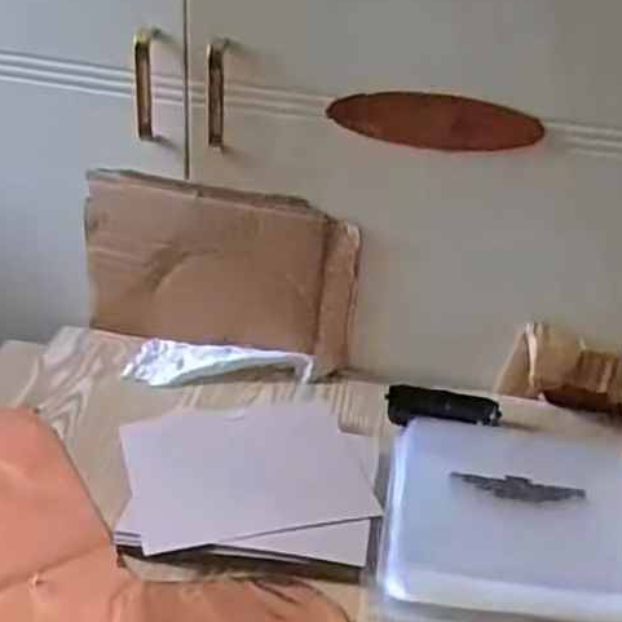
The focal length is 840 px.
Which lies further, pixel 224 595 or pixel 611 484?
pixel 611 484

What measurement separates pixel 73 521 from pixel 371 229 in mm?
396

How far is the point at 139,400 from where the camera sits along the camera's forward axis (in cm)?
85.0

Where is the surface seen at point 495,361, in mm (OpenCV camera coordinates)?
(199, 54, 898)

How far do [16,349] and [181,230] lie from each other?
223 mm

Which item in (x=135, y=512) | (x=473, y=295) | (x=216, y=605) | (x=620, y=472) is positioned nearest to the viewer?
(x=216, y=605)

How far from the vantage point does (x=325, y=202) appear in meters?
0.85

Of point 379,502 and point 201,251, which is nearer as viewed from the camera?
point 379,502

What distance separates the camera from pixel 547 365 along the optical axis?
2.752 feet

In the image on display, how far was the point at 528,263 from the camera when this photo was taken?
0.85 m

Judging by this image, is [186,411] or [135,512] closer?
[135,512]

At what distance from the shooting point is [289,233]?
86.7cm

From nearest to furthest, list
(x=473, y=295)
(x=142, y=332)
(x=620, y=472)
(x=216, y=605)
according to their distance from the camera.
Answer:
(x=216, y=605) < (x=620, y=472) < (x=473, y=295) < (x=142, y=332)

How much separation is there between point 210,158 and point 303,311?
185 mm

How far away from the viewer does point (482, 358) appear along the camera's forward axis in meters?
0.90

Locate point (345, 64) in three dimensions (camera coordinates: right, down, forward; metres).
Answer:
(0.033, -0.226, 0.793)

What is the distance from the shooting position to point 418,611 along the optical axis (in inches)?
24.24

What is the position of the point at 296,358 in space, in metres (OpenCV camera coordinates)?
(-0.015, 0.052, 0.912)

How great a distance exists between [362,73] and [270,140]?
0.349 feet

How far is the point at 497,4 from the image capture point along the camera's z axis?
755 millimetres

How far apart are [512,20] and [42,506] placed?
583mm

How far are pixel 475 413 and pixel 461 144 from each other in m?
0.26

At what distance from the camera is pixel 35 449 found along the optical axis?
2.533 feet
